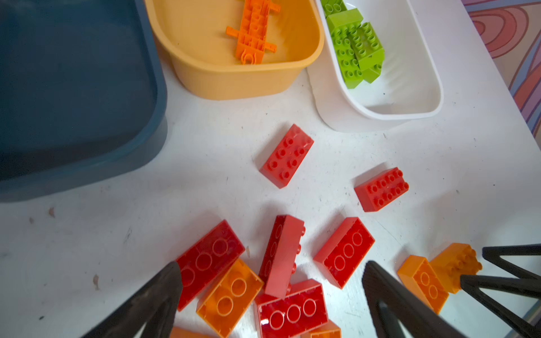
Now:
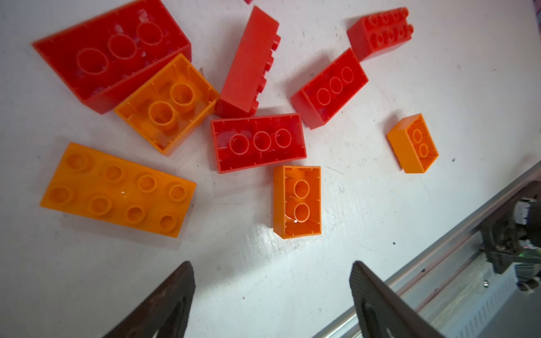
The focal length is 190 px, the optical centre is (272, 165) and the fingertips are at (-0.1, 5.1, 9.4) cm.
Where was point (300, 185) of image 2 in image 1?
out of view
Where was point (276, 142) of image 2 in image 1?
[304, 311]
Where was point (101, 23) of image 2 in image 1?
[193, 249]
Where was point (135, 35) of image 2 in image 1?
[211, 250]
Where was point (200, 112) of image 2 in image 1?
[250, 299]
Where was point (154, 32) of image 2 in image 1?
[223, 246]
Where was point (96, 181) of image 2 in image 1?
out of view
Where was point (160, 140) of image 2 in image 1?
[223, 329]
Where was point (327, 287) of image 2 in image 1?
out of view
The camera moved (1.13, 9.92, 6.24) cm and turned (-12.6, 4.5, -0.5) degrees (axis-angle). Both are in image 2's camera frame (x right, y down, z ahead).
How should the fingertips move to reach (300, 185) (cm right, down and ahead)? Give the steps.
In image 1: out of view, so can't triangulate
Estimated depth ≈ 14.2 cm
Right of the camera = (x − centre x) × depth / focal length = (300 − 272) × 14.2 / 190 = 2.1 cm
Down from the camera = (y − centre y) × depth / focal length = (185 − 165) × 14.2 / 190 = 1.5 cm
From the fingertips = (right, down, depth) − fingertips = (2.1, 1.5, 14.2) − (-0.1, 5.1, 9.4) = (2.2, -3.6, 4.8) cm
Is that point where the fingertips would close? no
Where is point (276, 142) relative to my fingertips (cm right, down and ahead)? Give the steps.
In image 1: (304, 311)
Lens distortion: small, but non-square pixels can throw off triangulation
Estimated depth ≈ 13.3 cm
Right of the camera = (x − centre x) × depth / focal length = (276 − 272) × 13.3 / 190 = 0.3 cm
Down from the camera = (y − centre y) × depth / focal length = (142 − 165) × 13.3 / 190 = -1.6 cm
From the fingertips = (right, down, depth) − fingertips = (0.3, -1.6, 13.3) − (-0.1, 5.1, 9.4) = (0.4, -6.7, 3.9) cm
Is that point where the fingertips would close? no
